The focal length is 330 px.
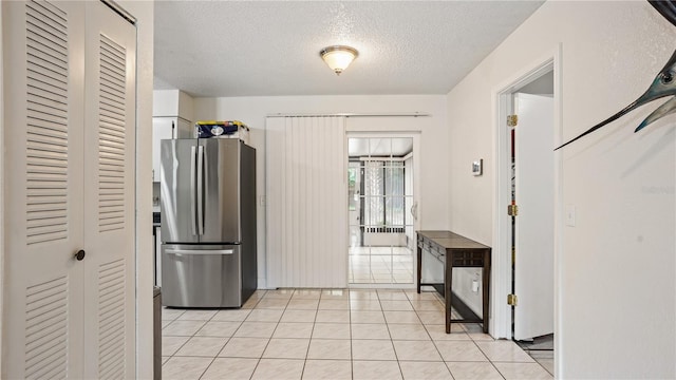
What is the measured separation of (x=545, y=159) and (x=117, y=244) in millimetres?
3024

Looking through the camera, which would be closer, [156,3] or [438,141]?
[156,3]

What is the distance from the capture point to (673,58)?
3.99ft

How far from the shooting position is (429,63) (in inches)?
125

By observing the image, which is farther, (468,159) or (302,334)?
(468,159)

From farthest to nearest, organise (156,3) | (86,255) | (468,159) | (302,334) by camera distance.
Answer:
(468,159) > (302,334) > (156,3) > (86,255)

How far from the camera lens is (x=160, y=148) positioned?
371 centimetres

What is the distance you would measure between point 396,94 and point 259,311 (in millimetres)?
3010

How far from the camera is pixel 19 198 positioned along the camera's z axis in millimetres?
1084

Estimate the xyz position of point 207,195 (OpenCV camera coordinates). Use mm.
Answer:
(-1353, 60, 3457)

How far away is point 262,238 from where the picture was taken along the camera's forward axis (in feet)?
13.9

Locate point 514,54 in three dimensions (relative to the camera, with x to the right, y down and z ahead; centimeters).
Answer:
(133, -102, 251)

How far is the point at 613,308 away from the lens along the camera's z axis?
5.19 ft

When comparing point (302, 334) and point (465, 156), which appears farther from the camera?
point (465, 156)

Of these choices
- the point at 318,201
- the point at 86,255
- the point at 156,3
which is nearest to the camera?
the point at 86,255

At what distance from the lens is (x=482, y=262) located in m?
2.85

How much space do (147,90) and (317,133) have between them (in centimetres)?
252

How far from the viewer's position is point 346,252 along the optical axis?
13.7 ft

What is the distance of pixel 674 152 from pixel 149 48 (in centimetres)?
247

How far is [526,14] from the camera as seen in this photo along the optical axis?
7.39 ft

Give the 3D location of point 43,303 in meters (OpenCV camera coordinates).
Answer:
(-1.03, 0.40, 1.17)

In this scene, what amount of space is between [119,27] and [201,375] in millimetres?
2156

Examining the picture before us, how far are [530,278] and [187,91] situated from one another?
4.12m
